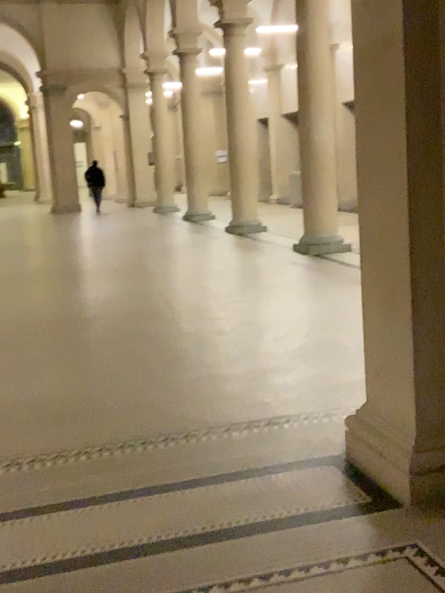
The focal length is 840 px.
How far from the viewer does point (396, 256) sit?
153 inches

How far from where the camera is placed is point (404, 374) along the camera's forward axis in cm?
387

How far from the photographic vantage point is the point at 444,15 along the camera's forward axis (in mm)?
3543

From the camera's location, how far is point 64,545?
11.9 ft

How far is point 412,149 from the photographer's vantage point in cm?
372

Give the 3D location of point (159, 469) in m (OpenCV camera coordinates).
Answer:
(-0.33, 0.89, 4.38)

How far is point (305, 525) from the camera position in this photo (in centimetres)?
367

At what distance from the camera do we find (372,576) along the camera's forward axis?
126 inches

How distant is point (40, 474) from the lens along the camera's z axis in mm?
4448

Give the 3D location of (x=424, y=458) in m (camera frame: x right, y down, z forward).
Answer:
(0.92, 0.73, 3.84)

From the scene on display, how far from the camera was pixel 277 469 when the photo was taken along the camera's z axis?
14.1ft
